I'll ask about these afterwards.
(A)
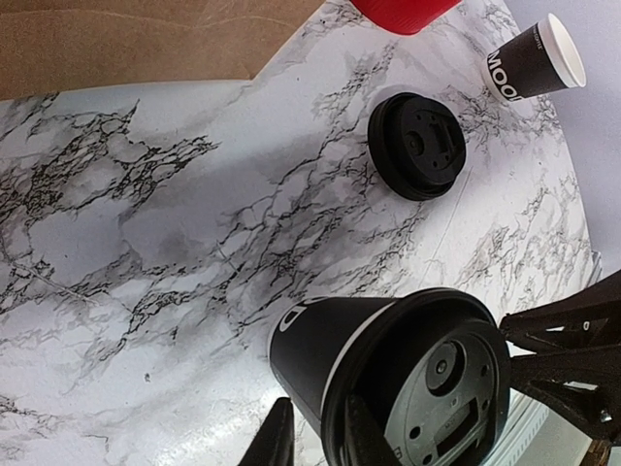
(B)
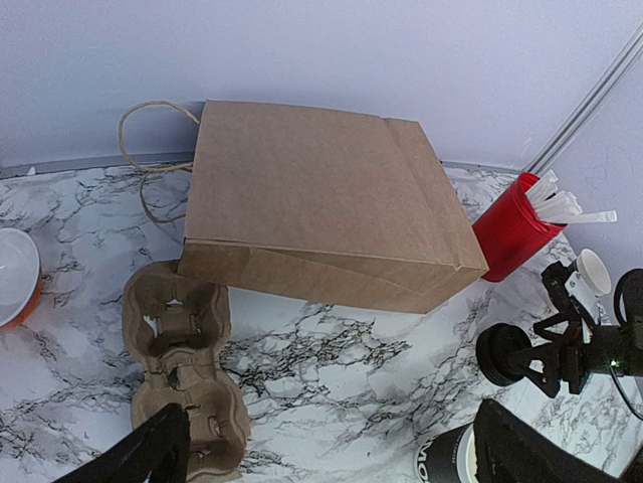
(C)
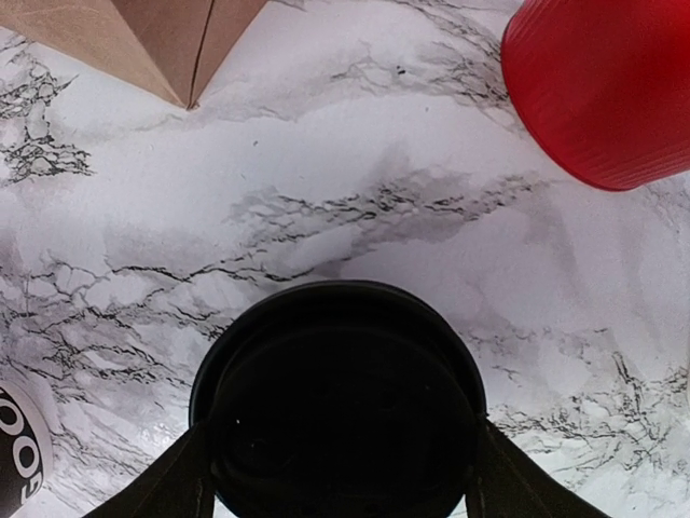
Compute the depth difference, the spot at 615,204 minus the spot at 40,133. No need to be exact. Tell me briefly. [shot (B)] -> Approximately 0.26 metres.
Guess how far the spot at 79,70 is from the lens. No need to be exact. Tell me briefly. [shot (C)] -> 0.14 metres from the camera.
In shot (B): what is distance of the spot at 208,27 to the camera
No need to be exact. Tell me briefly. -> Maybe 0.33 metres.
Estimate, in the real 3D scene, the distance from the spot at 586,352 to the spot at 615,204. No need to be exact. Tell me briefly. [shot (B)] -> ~0.55 metres
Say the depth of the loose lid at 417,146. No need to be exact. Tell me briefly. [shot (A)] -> Around 0.23 metres.
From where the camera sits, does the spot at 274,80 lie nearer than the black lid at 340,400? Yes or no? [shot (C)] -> no
